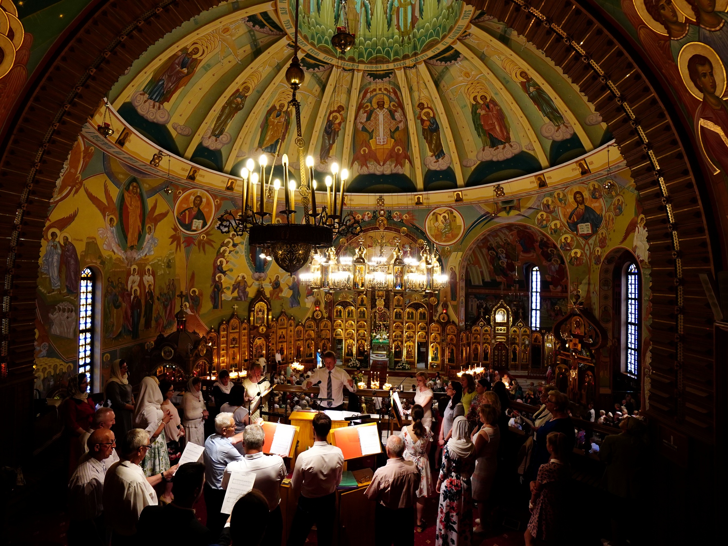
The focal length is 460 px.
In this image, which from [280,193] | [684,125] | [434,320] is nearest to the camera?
[684,125]

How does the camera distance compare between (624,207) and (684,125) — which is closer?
(684,125)

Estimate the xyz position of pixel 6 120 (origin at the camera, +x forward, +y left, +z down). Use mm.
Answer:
(4647, 3632, -1549)

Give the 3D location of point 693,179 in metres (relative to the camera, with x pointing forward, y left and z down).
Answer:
(4.32, -3.02, -0.86)

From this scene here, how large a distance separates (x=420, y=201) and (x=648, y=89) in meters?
13.0

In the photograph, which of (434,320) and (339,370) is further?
(434,320)

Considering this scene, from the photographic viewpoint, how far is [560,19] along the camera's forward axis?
4.82 m

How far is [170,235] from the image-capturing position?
14128 millimetres

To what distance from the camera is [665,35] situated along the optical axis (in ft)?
12.6

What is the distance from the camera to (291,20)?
1157 cm

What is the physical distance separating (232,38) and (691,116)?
1095cm

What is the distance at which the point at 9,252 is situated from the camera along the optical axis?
5090 millimetres

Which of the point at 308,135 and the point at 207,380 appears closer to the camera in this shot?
the point at 207,380

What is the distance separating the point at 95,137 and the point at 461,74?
9.95m

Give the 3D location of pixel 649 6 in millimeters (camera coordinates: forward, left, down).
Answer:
(3823, -2313, -2163)

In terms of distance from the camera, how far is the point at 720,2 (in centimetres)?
304

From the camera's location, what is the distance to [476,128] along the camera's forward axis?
15.3 meters

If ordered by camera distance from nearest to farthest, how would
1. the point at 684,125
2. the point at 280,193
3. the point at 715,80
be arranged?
the point at 715,80, the point at 684,125, the point at 280,193

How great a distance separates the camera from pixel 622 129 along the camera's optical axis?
4957 mm

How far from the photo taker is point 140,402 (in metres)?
6.42

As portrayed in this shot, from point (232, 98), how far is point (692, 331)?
12.9m

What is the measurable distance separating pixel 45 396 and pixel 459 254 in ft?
43.7

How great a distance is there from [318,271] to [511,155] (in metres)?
7.36
